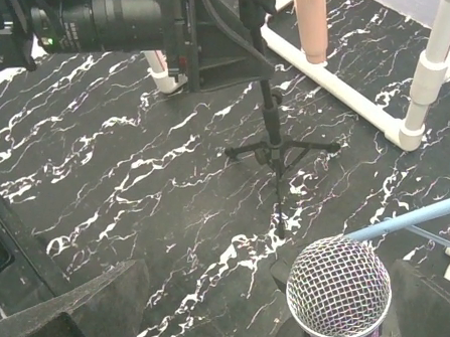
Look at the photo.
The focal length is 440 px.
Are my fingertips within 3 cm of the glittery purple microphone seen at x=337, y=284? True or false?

False

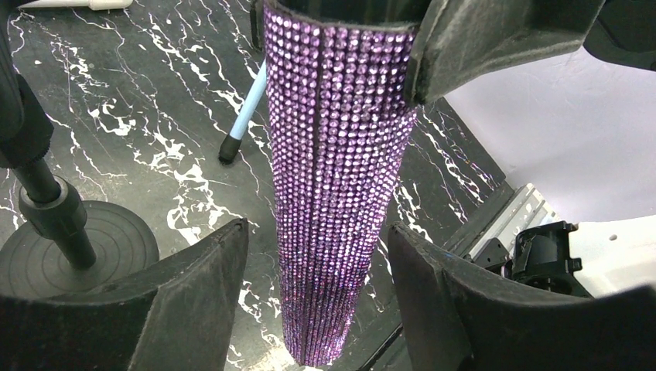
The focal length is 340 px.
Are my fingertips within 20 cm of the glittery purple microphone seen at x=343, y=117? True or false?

True

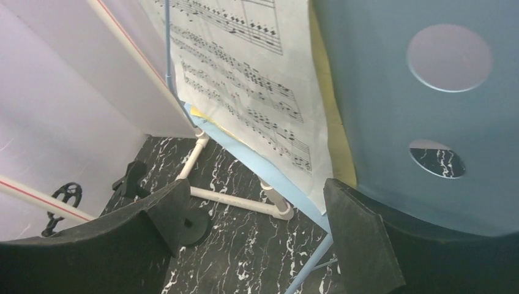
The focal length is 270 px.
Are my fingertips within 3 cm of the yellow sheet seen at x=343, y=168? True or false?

False

